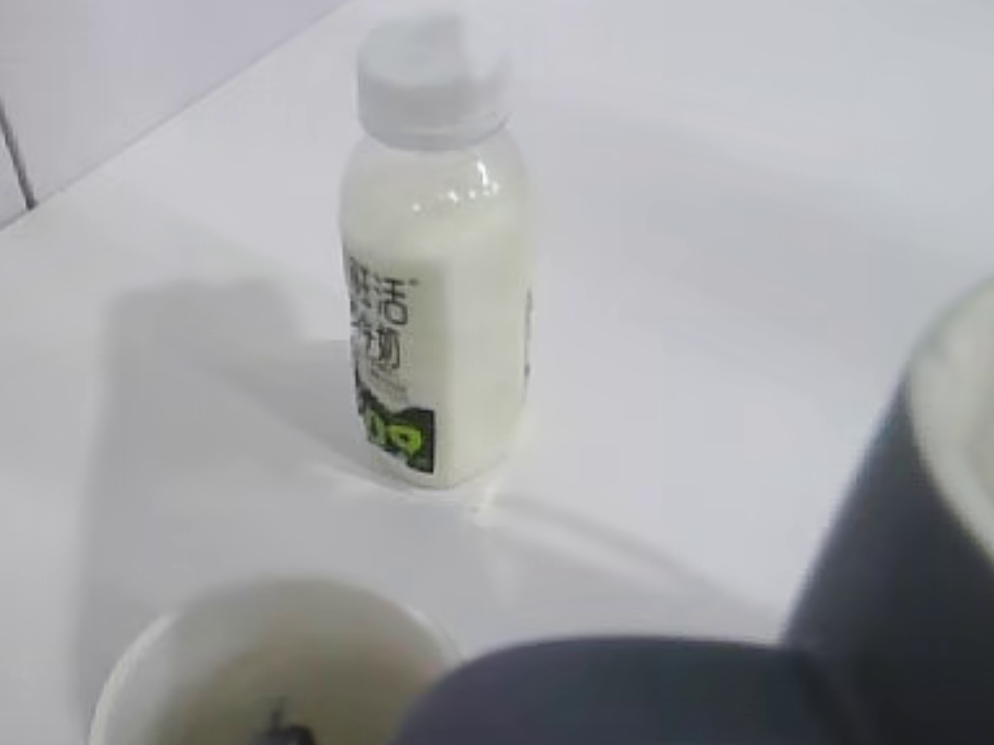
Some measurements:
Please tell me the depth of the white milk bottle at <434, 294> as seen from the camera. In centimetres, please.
About 35.0 cm.
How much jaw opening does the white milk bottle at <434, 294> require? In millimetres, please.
About 52 mm across.
